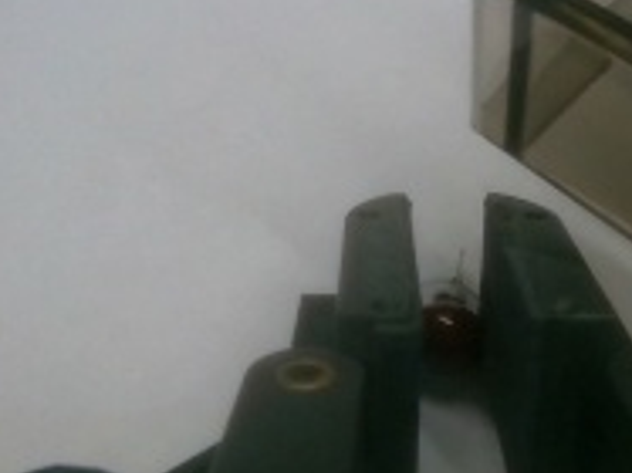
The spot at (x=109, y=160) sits fourteen centimetres from the camera.
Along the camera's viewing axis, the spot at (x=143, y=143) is fourteen centimetres out.
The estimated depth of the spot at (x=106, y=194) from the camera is thirteen centimetres.
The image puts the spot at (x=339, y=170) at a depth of thirteen centimetres.
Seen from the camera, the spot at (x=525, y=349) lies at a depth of seven centimetres.
